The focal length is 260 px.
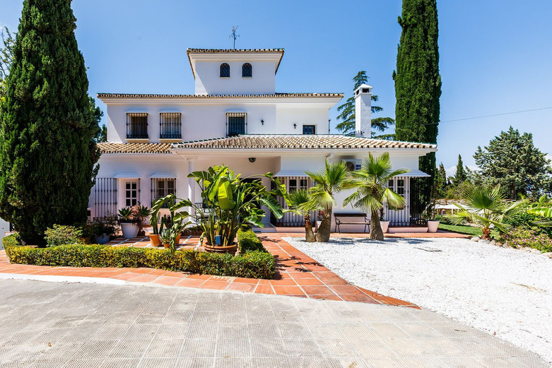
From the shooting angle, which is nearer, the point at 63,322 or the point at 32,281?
the point at 63,322

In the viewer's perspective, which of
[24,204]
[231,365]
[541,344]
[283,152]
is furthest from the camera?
[283,152]

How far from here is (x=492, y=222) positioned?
10.6 meters

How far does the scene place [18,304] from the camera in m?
4.45

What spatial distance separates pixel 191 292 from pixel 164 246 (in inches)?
159

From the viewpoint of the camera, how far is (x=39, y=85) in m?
7.69

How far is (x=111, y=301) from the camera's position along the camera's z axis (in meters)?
4.52

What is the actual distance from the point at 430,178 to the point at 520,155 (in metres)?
20.5

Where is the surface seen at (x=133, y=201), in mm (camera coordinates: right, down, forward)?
(-8299, 1025, 14929)

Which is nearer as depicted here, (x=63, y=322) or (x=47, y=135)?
(x=63, y=322)

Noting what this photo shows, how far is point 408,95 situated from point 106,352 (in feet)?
65.9

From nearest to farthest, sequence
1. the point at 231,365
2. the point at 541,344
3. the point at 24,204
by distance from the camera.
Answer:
1. the point at 231,365
2. the point at 541,344
3. the point at 24,204

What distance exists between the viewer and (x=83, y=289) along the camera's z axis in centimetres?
510

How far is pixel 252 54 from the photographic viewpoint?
59.5ft

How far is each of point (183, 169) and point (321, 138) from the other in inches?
334

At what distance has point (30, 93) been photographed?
7.57 metres

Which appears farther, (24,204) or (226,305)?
(24,204)

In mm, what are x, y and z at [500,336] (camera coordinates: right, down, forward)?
(3058, 2079, 3591)

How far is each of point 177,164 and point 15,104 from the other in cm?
776

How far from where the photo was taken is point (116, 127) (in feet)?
55.5

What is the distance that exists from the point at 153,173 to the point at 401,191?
45.2 ft

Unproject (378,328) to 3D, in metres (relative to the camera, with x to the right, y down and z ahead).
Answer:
(1.45, 2.06, 3.72)

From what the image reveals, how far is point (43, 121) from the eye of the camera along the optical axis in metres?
7.65
